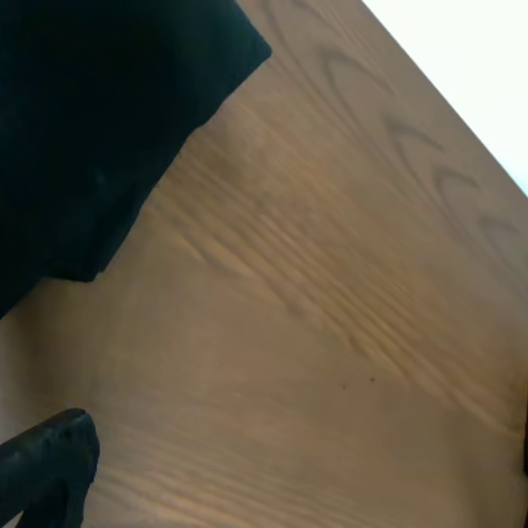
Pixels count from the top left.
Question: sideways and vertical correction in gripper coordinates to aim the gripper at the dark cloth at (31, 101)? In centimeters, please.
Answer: 14.8 centimeters left, then 4.1 centimeters up.

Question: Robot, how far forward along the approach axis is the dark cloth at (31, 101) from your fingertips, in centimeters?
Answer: 18.2 centimeters.

